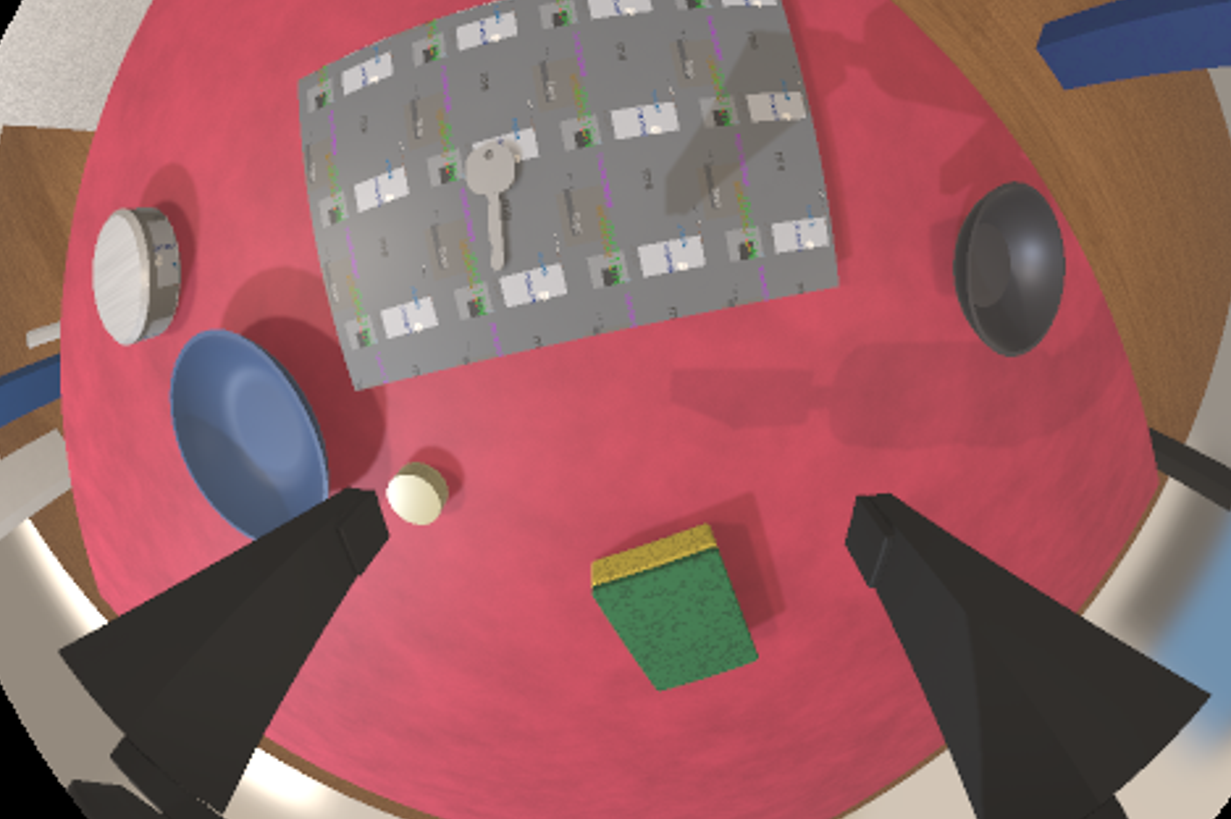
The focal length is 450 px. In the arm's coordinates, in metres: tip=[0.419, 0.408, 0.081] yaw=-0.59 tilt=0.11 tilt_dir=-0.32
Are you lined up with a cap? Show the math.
Cap: at (418, 492)
Going straight down, the gripper lands at: (603, 370)
Gap right in the image ≈ -0.098 m
Gap up in the image ≈ -0.057 m
Image right, in the arm's axes = (cos(yaw), sin(yaw)) = (cos(-0.59), sin(-0.59)) = (0.831, -0.556)
Image up, in the arm's axes = (-sin(yaw), cos(yaw)) = (0.556, 0.831)
Move = gap right * image right + gap up * image up = -0.098 * (0.831, -0.556) + (-0.057) * (0.556, 0.831) = (-0.113, 0.007) m
New position = tip + move = (0.419, 0.408) + (-0.113, 0.007) = (0.306, 0.415) m
Distance to move = sqrt((-0.113)^2 + 0.007^2) = 0.113 m
Lined up (within 0.02 m)? 0.113 >= 0.02, so no
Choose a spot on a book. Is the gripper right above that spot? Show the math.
Book: at (607, 164)
Going straight down, the gripper lands at: (603, 370)
Gap right in the image ≈ 0.004 m
Gap up in the image ≈ 0.092 m
Image right, in the arm's axes = (cos(yaw), sin(yaw)) = (cos(-0.59), sin(-0.59)) = (0.831, -0.556)
Image up, in the arm's axes = (-sin(yaw), cos(yaw)) = (0.556, 0.831)
Move = gap right * image right + gap up * image up = 0.004 * (0.831, -0.556) + 0.092 * (0.556, 0.831) = (0.054, 0.074) m
New position = tip + move = (0.419, 0.408) + (0.054, 0.074) = (0.473, 0.482) m
Distance to move = sqrt(0.054^2 + 0.074^2) = 0.092 m
Lined up (within 0.02 m)? 0.092 >= 0.02, so no
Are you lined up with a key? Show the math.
Key: at (492, 185)
Going straight down, the gripper lands at: (603, 370)
Gap right in the image ≈ -0.043 m
Gap up in the image ≈ 0.084 m
Image right, in the arm's axes = (cos(yaw), sin(yaw)) = (cos(-0.59), sin(-0.59)) = (0.831, -0.556)
Image up, in the arm's axes = (-sin(yaw), cos(yaw)) = (0.556, 0.831)
Move = gap right * image right + gap up * image up = -0.043 * (0.831, -0.556) + 0.084 * (0.556, 0.831) = (0.011, 0.094) m
New position = tip + move = (0.419, 0.408) + (0.011, 0.094) = (0.430, 0.502) m
Distance to move = sqrt(0.011^2 + 0.094^2) = 0.095 m
Lined up (within 0.02 m)? 0.095 >= 0.02, so no
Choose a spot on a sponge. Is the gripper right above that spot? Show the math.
Sponge: at (675, 607)
Going straight down, the gripper lands at: (603, 370)
Gap right in the image ≈ 0.032 m
Gap up in the image ≈ -0.127 m
Image right, in the arm's axes = (cos(yaw), sin(yaw)) = (cos(-0.59), sin(-0.59)) = (0.831, -0.556)
Image up, in the arm's axes = (-sin(yaw), cos(yaw)) = (0.556, 0.831)
Move = gap right * image right + gap up * image up = 0.032 * (0.831, -0.556) + (-0.127) * (0.556, 0.831) = (-0.044, -0.123) m
New position = tip + move = (0.419, 0.408) + (-0.044, -0.123) = (0.375, 0.285) m
Distance to move = sqrt((-0.044)^2 + (-0.123)^2) = 0.131 m
Lined up (within 0.02 m)? 0.131 >= 0.02, so no
